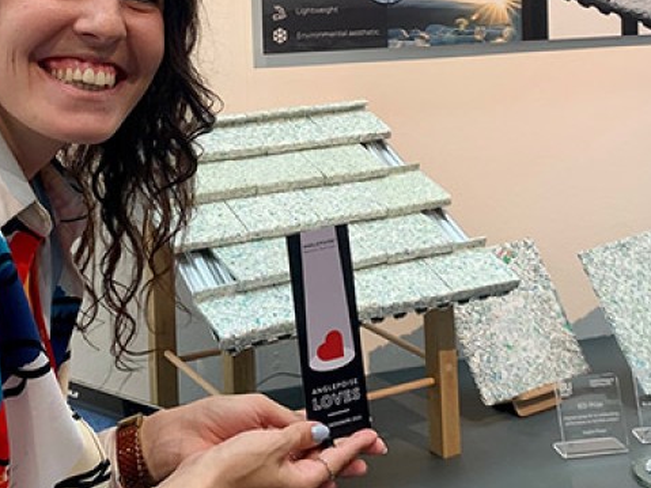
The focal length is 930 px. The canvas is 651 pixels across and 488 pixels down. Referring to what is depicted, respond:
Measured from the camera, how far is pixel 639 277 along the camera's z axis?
1.73 m

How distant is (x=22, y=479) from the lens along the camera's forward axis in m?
0.76

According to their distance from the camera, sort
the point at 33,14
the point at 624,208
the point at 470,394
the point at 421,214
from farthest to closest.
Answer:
the point at 624,208
the point at 470,394
the point at 421,214
the point at 33,14

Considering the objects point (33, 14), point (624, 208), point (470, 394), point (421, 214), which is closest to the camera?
point (33, 14)

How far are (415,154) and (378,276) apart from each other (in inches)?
23.2

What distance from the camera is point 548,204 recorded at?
6.50ft

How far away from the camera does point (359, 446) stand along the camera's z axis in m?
1.04

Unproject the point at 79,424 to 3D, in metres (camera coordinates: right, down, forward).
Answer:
(-0.24, 0.18, 0.89)

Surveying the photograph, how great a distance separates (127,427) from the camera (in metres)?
1.11

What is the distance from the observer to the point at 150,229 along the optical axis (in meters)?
1.24

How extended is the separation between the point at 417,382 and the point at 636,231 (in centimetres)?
91

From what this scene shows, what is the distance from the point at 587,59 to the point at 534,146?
0.69 feet

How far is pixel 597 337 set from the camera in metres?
2.04

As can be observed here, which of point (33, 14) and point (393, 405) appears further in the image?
point (393, 405)

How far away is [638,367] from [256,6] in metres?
0.92

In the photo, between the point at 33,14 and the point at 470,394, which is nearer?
the point at 33,14

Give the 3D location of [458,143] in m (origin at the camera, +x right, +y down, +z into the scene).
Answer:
(0.27, -0.20, 1.88)

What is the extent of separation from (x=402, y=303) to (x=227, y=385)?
0.86 ft

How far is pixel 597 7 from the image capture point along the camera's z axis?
1931mm

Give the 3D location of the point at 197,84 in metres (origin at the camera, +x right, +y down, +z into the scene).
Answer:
(-0.15, -0.18, 1.05)

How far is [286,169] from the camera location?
1.46m

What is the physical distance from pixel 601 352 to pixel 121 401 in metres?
1.13

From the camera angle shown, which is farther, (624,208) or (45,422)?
(624,208)
